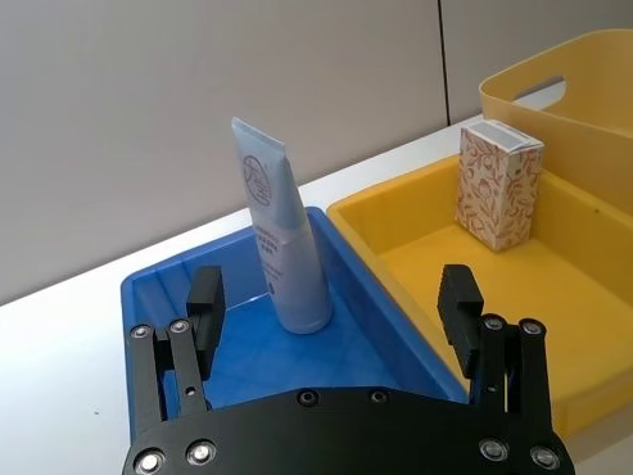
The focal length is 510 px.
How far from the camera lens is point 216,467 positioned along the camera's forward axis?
0.360ft

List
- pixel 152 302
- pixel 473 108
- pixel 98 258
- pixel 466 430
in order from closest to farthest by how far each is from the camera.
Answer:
1. pixel 466 430
2. pixel 152 302
3. pixel 98 258
4. pixel 473 108

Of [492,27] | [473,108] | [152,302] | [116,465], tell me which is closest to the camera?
[116,465]

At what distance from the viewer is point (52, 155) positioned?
1.559ft

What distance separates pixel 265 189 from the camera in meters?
0.32

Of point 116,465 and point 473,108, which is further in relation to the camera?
point 473,108

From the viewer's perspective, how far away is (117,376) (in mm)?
412

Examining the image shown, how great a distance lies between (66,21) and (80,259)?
0.24 meters

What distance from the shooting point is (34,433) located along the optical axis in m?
0.38

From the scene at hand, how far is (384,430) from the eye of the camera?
117 millimetres

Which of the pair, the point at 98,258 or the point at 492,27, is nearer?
the point at 98,258

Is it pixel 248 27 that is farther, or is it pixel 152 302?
pixel 248 27

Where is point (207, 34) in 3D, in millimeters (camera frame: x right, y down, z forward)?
(-107, -200, 489)

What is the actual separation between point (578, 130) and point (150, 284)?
35.1 centimetres

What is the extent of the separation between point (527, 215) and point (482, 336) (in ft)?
1.01

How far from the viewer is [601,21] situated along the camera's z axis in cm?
70.3

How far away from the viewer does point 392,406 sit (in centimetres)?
12.2

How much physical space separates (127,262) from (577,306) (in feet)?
1.43

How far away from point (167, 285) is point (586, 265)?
0.34 meters

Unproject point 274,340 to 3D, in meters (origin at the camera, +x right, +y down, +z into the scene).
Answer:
(-0.034, 0.082, 0.403)

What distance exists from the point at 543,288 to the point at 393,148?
31.8 cm

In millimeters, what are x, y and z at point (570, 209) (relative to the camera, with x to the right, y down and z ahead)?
(196, -21, 389)

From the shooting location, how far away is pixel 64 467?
0.35 m
